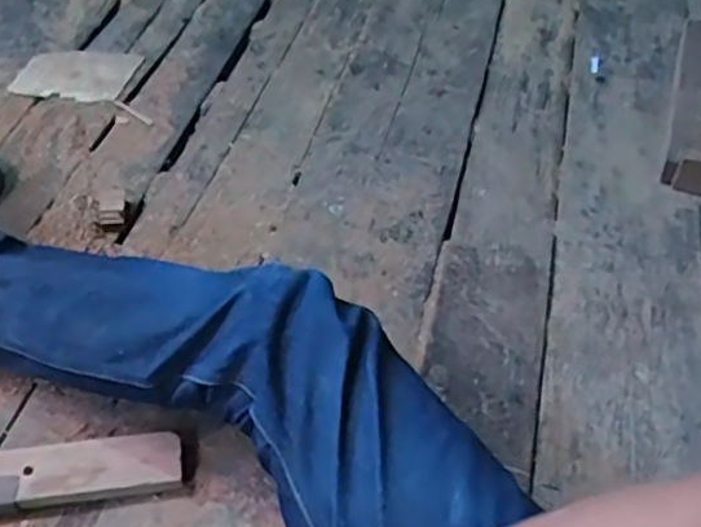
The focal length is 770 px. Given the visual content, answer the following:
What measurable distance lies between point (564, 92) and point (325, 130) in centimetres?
35.4

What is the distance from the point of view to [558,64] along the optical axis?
3.649ft

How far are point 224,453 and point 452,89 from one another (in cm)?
59.8

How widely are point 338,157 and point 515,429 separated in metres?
0.408

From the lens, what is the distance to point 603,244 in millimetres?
891

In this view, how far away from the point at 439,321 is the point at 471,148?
11.06 inches

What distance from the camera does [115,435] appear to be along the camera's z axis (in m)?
0.721

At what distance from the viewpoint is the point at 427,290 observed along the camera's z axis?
84.1 centimetres

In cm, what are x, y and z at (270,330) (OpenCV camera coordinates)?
(-5.9, 5.0, 57.8)

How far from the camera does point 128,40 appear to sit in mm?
1134

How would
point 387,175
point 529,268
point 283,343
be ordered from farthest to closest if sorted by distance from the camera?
point 387,175 → point 529,268 → point 283,343

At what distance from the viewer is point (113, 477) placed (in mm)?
677

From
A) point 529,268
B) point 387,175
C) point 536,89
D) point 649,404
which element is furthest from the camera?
point 536,89

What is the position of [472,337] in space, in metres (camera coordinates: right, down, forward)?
(0.124, 0.075, 0.796)

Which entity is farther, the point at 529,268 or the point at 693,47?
the point at 693,47

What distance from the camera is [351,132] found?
3.266 feet

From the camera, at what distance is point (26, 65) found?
1.081 m

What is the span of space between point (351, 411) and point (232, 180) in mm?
467

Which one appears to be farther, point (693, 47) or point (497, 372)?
point (693, 47)

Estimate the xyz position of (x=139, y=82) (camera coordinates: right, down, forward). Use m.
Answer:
(-0.295, -0.253, 1.063)

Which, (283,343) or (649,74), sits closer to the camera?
(283,343)

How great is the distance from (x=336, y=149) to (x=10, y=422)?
48.9 centimetres

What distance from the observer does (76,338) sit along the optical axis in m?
0.647
